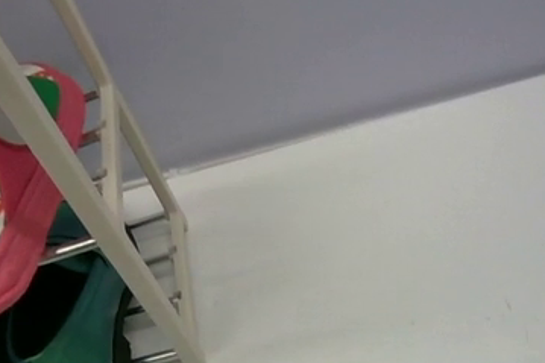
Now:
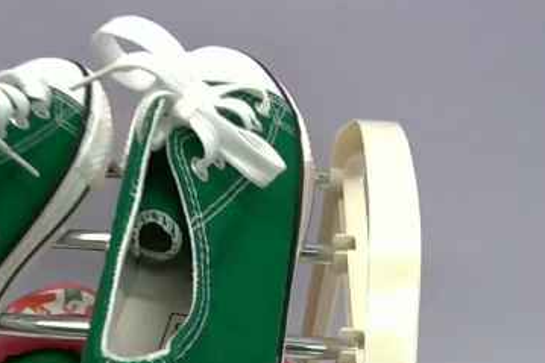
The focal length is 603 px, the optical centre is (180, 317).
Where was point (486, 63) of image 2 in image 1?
out of view
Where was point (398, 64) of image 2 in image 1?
out of view
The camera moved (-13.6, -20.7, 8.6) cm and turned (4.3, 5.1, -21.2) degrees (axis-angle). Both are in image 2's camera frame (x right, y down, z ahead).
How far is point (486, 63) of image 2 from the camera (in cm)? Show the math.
Same point in image 1: out of view, so can't triangulate
Depth ≈ 35.4 cm
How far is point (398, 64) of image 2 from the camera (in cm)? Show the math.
Same point in image 1: out of view, so can't triangulate
Depth ≈ 36.8 cm
